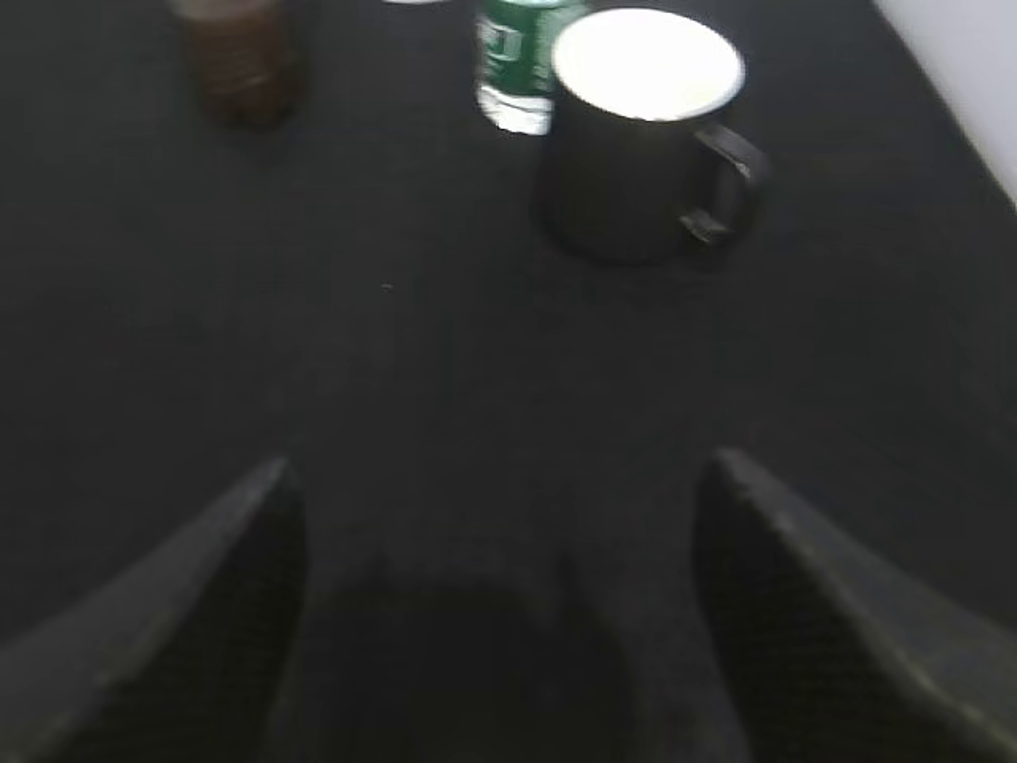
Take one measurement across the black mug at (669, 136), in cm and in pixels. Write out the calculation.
Real span ~ 7.0 cm
Opposite edges: (545, 136), (742, 136)
Apparent span = 742 - 545 = 197 px
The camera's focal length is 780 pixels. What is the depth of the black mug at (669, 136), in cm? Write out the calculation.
Distance = focal length * real span / apparent span = 780 * 7.0 / 197 = 27.7 cm
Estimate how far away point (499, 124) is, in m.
0.38
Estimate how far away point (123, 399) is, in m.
0.27
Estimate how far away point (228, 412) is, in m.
0.27
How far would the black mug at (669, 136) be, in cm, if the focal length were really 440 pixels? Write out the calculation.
Distance = focal length * real span / apparent span = 440 * 7.0 / 197 = 15.6 cm
